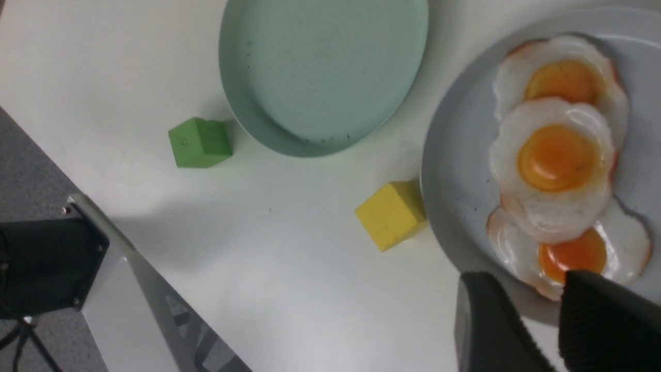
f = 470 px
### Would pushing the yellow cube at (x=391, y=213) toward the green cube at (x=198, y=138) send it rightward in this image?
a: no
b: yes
a

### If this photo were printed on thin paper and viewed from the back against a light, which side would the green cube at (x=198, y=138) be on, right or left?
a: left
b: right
b

